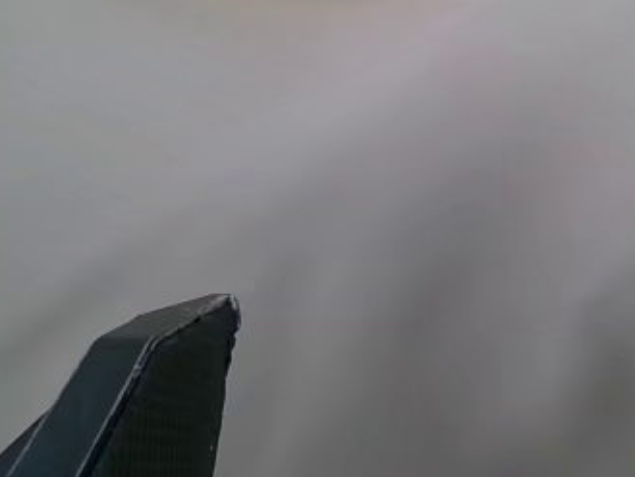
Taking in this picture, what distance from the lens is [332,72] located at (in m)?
0.182

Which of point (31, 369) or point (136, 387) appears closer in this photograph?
point (136, 387)

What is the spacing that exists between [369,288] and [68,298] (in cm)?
6.1

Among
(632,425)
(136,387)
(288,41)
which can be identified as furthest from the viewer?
(288,41)

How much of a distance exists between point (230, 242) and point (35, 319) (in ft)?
0.137

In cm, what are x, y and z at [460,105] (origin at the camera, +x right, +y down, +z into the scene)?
(3.3, -3.1, 17.6)

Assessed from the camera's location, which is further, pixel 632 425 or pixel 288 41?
pixel 288 41

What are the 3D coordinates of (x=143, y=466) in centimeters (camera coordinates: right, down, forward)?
(-1.6, 2.1, 7.0)

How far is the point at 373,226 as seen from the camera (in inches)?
6.34

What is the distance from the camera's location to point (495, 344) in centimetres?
14.6

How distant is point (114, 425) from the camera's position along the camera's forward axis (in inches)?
2.63

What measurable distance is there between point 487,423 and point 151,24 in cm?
12.4

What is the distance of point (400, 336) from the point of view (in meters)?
0.148

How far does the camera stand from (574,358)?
0.143m

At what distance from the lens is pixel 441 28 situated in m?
0.188

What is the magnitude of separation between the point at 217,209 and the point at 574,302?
7.7 cm

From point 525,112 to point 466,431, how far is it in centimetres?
7.7

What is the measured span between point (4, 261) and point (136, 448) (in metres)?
0.107

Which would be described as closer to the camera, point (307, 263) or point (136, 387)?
point (136, 387)

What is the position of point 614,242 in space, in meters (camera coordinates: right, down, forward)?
(0.062, 0.001, 0.155)

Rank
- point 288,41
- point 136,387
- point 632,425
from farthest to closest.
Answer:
point 288,41
point 632,425
point 136,387

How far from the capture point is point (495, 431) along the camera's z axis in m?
0.138

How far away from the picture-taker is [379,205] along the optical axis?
16.3 cm
